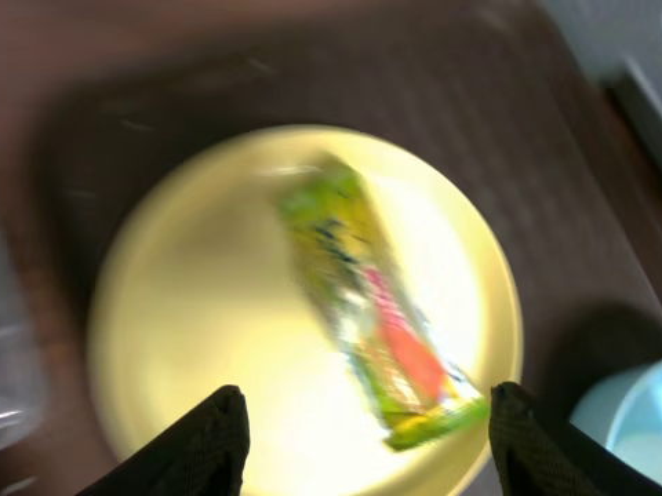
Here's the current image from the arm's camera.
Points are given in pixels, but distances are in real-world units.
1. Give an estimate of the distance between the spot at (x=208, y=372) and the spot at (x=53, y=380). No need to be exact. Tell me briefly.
That's roughly 6 cm.
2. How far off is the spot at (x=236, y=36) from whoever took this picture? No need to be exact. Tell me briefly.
Estimated at 24 cm.
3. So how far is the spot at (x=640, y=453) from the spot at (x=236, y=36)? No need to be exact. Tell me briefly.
Best guess: 29 cm.
